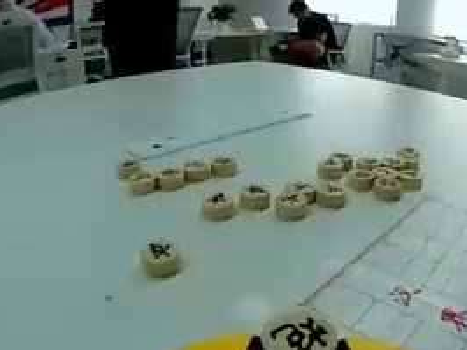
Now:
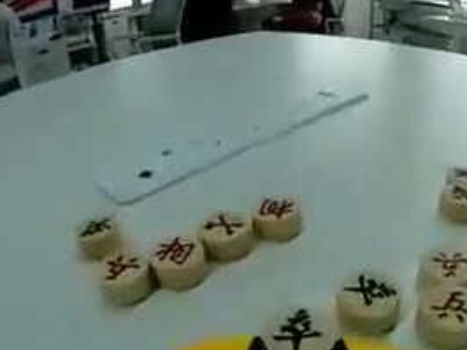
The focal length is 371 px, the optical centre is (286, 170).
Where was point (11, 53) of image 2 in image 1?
[32, 57]
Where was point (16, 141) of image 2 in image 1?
[64, 125]
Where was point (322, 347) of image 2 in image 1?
[225, 205]
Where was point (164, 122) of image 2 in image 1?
[170, 121]
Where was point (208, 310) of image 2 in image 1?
[181, 198]
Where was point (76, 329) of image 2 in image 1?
[115, 203]
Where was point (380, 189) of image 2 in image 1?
[288, 162]
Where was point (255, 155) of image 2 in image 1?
[223, 142]
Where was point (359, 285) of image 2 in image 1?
[250, 189]
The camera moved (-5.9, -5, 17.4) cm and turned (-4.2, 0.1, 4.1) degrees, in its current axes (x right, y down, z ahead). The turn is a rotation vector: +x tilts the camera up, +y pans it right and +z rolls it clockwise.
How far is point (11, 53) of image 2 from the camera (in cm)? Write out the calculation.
Same point in image 1: (32, 57)
Lens distortion: too large to triangulate
Depth ≈ 164.9 cm
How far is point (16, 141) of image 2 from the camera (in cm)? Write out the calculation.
Same point in image 1: (64, 125)
Lens distortion: too large to triangulate
Depth ≈ 33.3 cm
